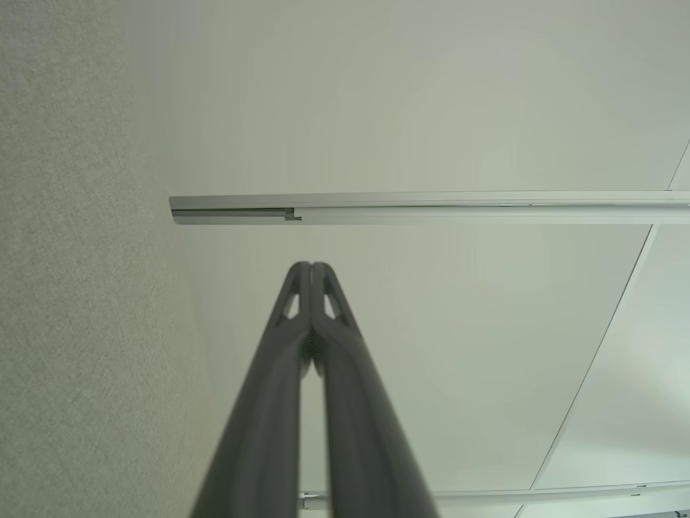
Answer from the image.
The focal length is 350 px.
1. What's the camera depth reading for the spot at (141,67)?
about 57.8 centimetres
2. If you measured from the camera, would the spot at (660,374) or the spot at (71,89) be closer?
the spot at (71,89)
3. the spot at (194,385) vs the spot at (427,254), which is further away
the spot at (427,254)
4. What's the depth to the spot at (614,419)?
about 105.3 centimetres
